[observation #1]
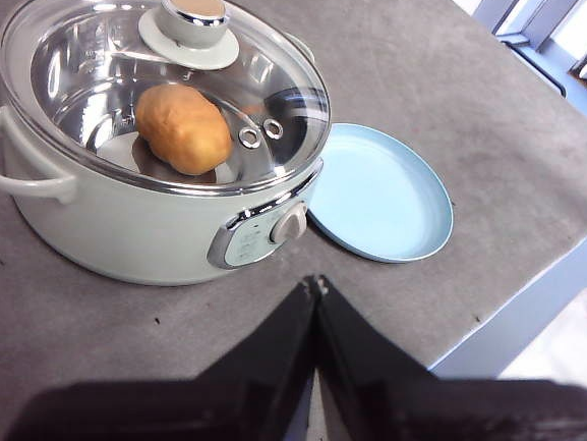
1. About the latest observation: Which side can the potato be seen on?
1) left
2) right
1) left
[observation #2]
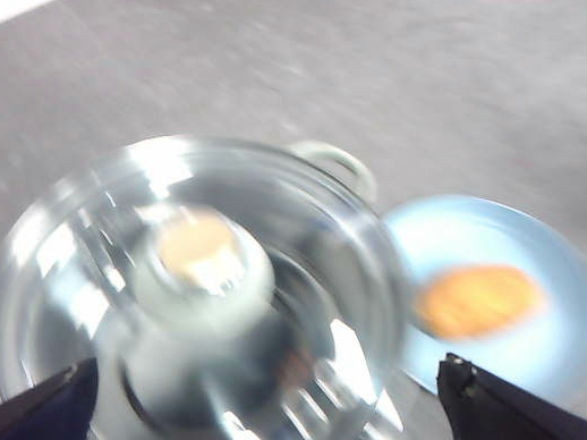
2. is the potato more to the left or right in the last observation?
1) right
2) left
1) right
